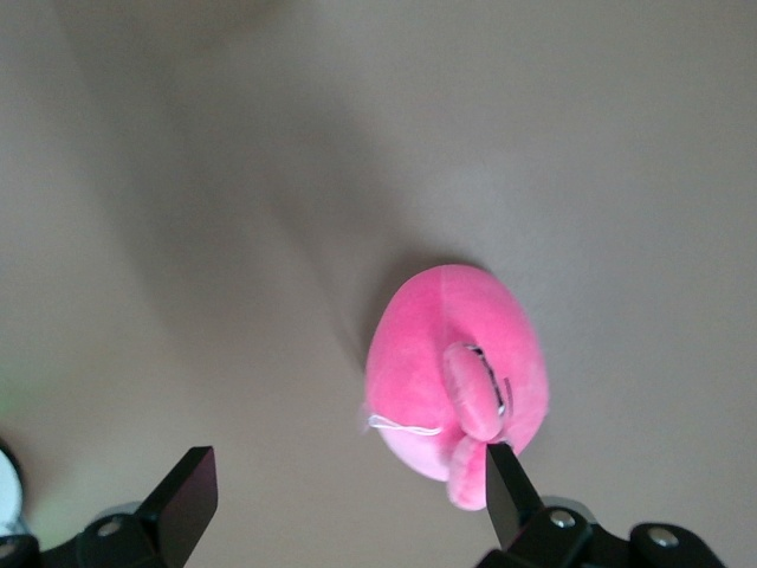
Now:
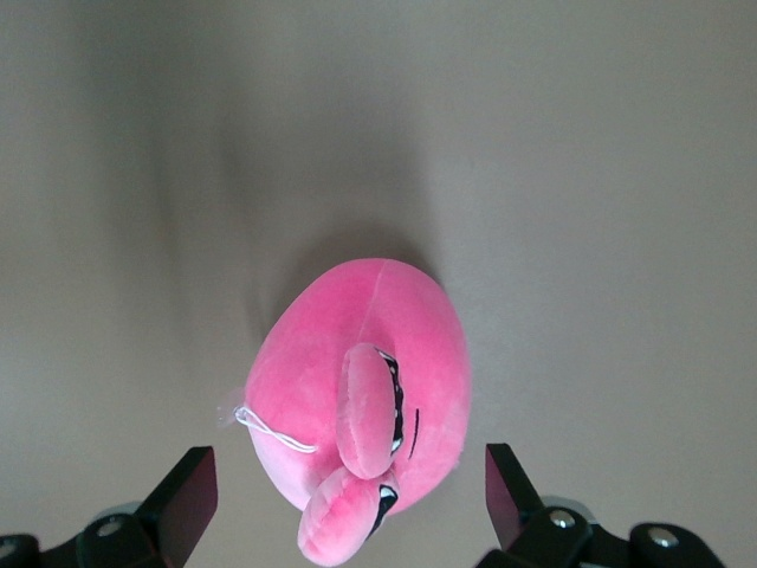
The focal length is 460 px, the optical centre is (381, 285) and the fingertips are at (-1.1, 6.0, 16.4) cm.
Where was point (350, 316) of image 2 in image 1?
[433, 323]
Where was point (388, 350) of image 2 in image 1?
[472, 342]
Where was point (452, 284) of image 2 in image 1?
[497, 266]
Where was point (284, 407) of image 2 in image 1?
[406, 406]
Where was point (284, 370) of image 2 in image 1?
[396, 379]
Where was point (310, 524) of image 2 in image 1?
[457, 483]
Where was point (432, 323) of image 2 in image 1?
[496, 309]
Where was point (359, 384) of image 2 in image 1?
[464, 375]
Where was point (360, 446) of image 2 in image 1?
[479, 418]
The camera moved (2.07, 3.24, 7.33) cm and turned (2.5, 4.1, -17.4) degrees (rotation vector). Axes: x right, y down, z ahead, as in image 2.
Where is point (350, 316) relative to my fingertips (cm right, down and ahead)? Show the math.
In image 1: (433, 323)
Lens distortion: small
Corrected for the turn = (433, 323) rotated by (-2.5, -4.1, 17.4) degrees = (384, 352)
Shift in y = 352 - 316 = 36 px
Pixels from centre = 352 - 285 = 67 px
Depth = (focal length × move down - pixels from centre × move ahead) / shift = (460 × 3.24 - 67 × 7.33) / 36 = (1490.4 - 491.11) / 36 = 999.29 / 36 = 27.8 cm
Right of the camera = (x - centre x) × depth / focal length = (350 - 381) × 27.8 / 460 = -1.9 cm
Down from the camera = (y - centre y) × depth / focal length = (316 - 285) × 27.8 / 460 = 1.9 cm
Offset = (right, down, depth) - fingertips = (-1.9, 1.9, 27.8) - (-1.1, 6.0, 16.4) = (-0.8, -4.1, 11.4) cm
If I closed now, would that point be between the fingertips? no
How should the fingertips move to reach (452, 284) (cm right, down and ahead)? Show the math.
In image 1: (497, 266)
Lens distortion: small
Corrected for the turn = (497, 266) rotated by (-2.5, -4.1, 17.4) degrees = (460, 316)
Shift in y = 316 - 284 = 32 px
Pixels from centre = 316 - 285 = 31 px
Depth = (focal length × move down - pixels from centre × move ahead) / shift = (460 × 3.24 - 31 × 7.33) / 32 = (1490.4 - 227.23) / 32 = 1263.17 / 32 = 39.5 cm
Right of the camera = (x - centre x) × depth / focal length = (452 - 381) × 39.5 / 460 = 6.1 cm
Down from the camera = (y - centre y) × depth / focal length = (284 - 285) × 39.5 / 460 = -0.1 cm
Offset = (right, down, depth) - fingertips = (6.1, -0.1, 39.5) - (-1.1, 6.0, 16.4) = (7.2, -6.1, 23.1) cm
If I closed now, would that point be between the fingertips? no
